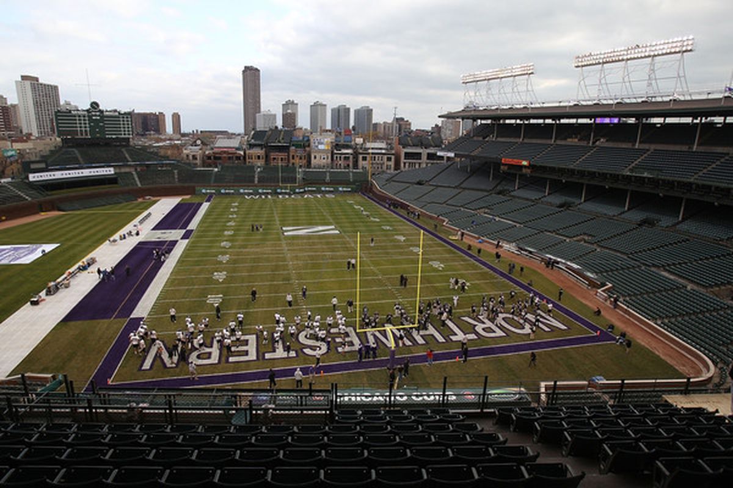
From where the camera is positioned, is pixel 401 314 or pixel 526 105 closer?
pixel 401 314

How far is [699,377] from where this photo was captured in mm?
19891

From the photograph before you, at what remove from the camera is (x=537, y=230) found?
149 feet

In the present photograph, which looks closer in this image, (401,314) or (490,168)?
(401,314)

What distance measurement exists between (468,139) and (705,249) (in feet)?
155

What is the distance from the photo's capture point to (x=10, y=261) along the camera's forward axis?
35406mm

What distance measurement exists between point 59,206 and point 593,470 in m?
69.9

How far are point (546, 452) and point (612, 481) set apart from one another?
1.43 m

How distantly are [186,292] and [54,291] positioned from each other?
29.2 feet

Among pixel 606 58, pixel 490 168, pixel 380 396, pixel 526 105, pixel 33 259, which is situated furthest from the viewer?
pixel 490 168

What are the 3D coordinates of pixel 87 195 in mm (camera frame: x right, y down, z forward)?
(-42803, -7454, 64375)

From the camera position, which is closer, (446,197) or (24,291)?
(24,291)

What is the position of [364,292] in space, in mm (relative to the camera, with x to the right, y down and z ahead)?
(-156, 3553, 30688)

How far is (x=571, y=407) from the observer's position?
1245 cm

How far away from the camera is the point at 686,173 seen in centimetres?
3638

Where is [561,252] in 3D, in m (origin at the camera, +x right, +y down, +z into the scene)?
(18.09, 0.76, 38.88)

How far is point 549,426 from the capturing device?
960 centimetres

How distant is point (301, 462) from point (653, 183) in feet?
145

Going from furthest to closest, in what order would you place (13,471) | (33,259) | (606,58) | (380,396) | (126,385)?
(606,58) > (33,259) > (126,385) > (380,396) > (13,471)

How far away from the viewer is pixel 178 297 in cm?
2888

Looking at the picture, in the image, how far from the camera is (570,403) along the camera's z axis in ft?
49.7

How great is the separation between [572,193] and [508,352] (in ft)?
117

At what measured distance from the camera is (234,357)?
71.1 ft
